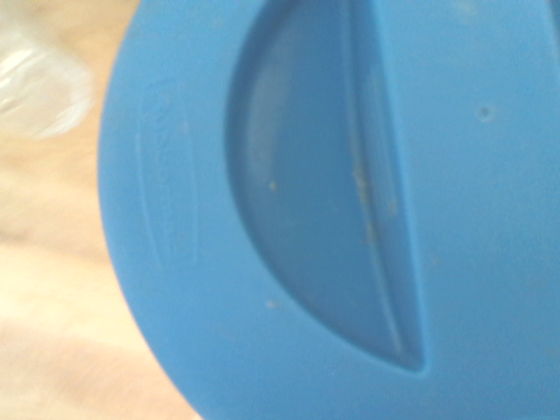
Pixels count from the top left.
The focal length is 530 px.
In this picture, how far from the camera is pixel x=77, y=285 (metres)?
Roughly 0.390m.

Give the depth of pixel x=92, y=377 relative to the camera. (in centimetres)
Roughly 38.9cm.

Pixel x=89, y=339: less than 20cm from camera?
Nope.

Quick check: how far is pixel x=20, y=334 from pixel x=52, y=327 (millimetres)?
Roughly 25mm.

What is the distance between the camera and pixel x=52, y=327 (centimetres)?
Roughly 39.1cm.

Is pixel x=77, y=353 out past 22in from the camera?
Nope.

